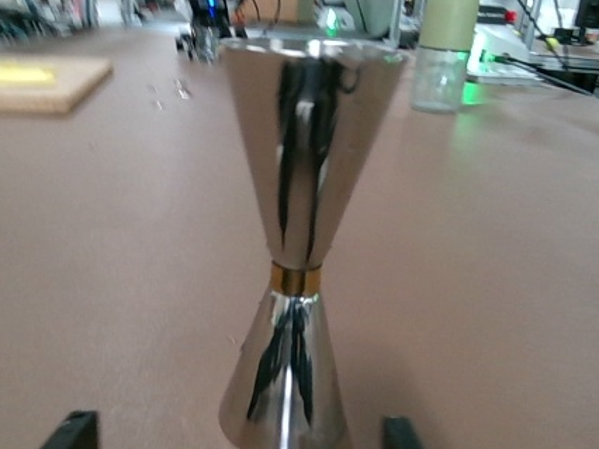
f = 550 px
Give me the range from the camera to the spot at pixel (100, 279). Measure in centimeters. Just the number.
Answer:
24.8
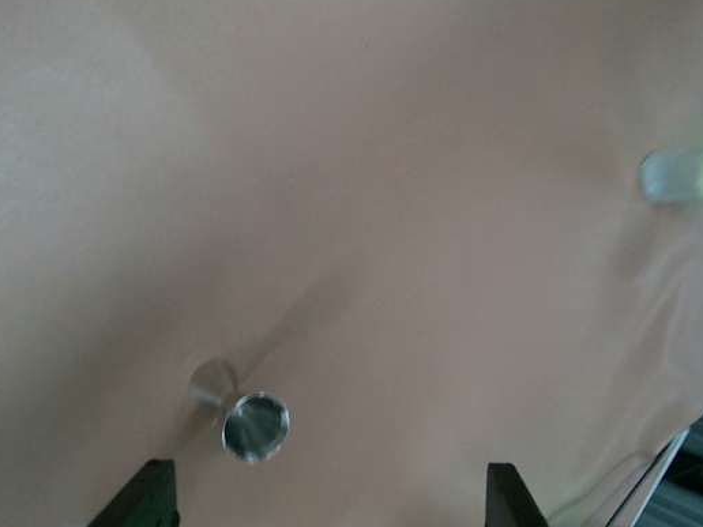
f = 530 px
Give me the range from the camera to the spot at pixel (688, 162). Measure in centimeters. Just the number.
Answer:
69.1
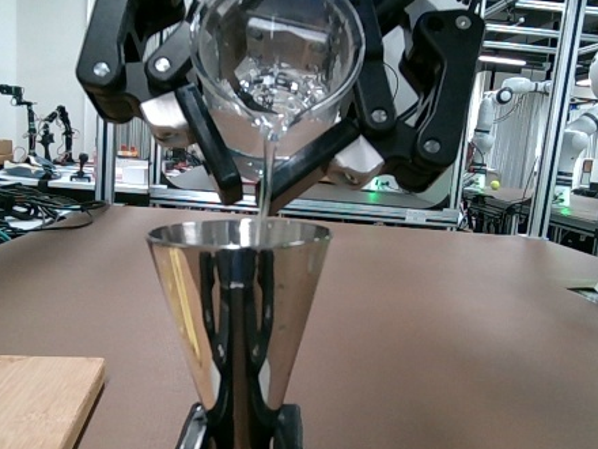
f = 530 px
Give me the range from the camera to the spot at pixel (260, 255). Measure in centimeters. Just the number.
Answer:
11.0
